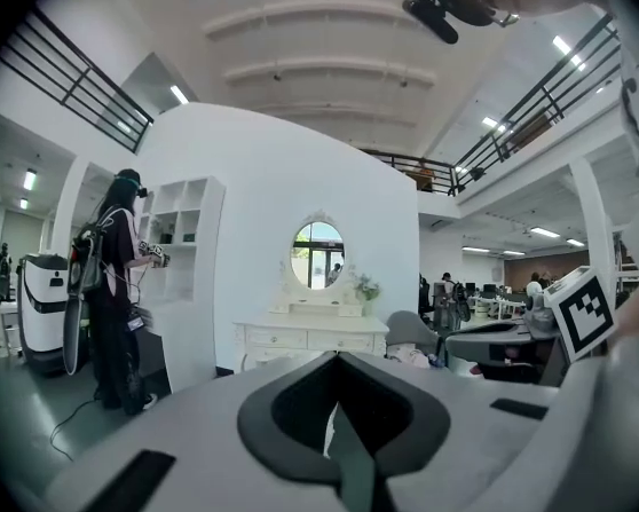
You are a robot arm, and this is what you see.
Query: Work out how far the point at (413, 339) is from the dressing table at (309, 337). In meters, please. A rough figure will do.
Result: about 0.9 m
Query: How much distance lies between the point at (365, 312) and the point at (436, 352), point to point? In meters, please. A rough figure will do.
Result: about 0.7 m
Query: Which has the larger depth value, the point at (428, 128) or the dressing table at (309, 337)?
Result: the point at (428, 128)
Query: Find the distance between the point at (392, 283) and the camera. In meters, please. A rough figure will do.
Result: about 1.4 m
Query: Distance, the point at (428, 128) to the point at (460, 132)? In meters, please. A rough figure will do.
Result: about 0.9 m
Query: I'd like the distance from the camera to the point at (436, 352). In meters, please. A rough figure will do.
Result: about 1.1 m
